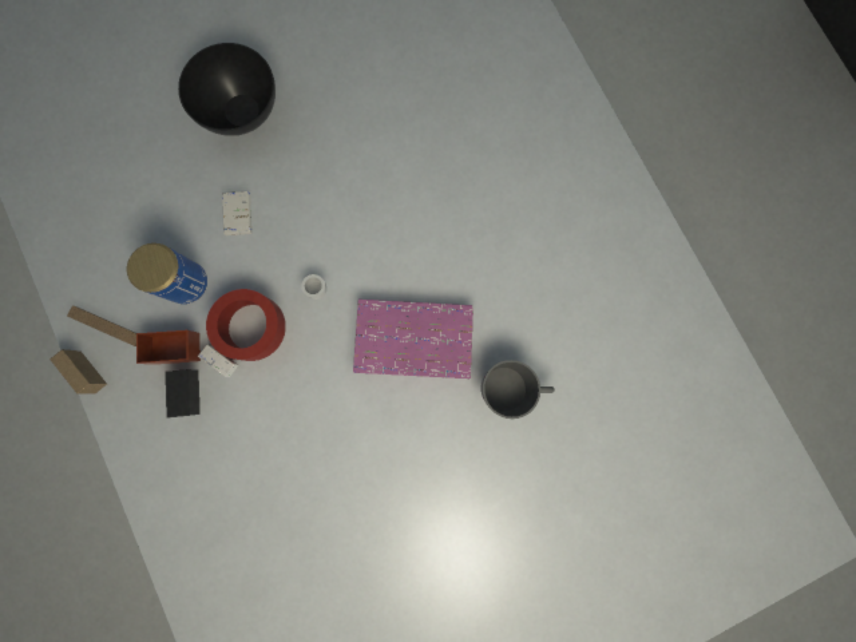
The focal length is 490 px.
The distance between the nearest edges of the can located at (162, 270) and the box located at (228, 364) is 7.9cm.
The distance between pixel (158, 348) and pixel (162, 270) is 16.0cm.
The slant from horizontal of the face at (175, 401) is 0 degrees.
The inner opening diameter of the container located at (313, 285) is 2.8cm.
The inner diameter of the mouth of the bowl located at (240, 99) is 14.8cm.
